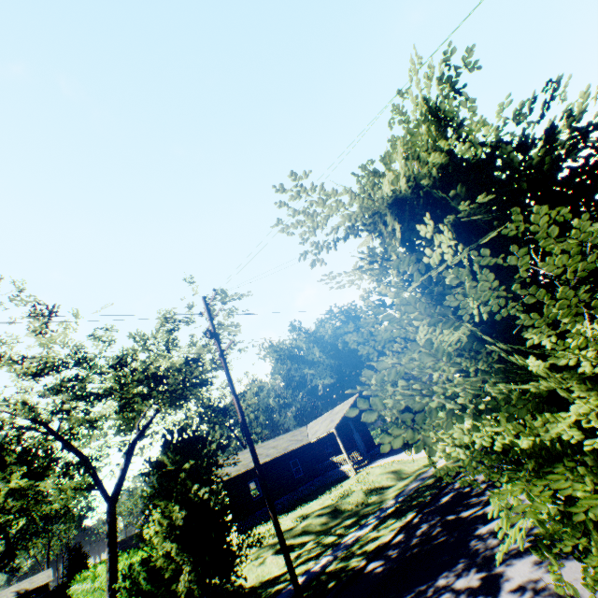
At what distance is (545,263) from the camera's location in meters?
1.34

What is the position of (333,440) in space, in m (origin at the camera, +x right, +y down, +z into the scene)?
(4.00, 16.61, 35.09)

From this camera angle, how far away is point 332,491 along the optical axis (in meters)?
23.2

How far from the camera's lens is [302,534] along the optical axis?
16547 mm

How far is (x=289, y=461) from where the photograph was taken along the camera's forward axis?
3073cm

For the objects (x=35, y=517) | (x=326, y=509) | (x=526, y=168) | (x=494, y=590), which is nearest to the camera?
(x=526, y=168)

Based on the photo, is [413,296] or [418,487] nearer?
[413,296]

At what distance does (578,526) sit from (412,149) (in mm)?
2825

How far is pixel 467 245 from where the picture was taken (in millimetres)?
2406

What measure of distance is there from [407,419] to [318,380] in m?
80.3

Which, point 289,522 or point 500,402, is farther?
point 289,522

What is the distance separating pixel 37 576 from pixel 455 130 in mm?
103052

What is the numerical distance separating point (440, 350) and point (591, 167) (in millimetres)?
1990

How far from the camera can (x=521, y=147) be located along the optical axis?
2551 millimetres

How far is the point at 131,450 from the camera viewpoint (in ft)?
52.9

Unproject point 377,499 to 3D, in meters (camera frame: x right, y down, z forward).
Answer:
(4.73, 12.00, 17.91)

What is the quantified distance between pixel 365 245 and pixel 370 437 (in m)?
40.4

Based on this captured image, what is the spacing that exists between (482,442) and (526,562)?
712 centimetres

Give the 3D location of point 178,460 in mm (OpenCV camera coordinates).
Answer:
(-4003, 5374, 9969)

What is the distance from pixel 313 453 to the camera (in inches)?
1288

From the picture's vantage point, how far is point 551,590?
5453 mm

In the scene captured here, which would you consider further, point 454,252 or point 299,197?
point 299,197

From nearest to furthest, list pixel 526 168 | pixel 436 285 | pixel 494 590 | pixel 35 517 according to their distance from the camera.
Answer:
pixel 436 285, pixel 526 168, pixel 494 590, pixel 35 517
